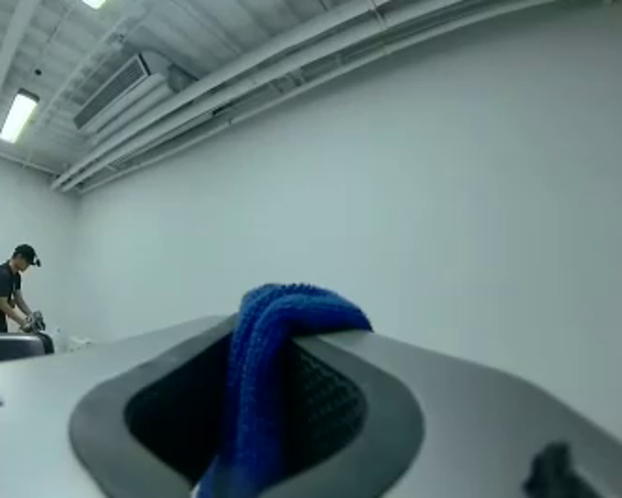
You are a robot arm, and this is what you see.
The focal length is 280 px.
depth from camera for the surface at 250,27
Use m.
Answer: 1.45 metres
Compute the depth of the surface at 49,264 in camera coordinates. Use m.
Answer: 2.79 metres
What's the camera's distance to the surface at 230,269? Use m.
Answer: 1.88 metres
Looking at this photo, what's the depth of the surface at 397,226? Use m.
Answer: 1.43 metres
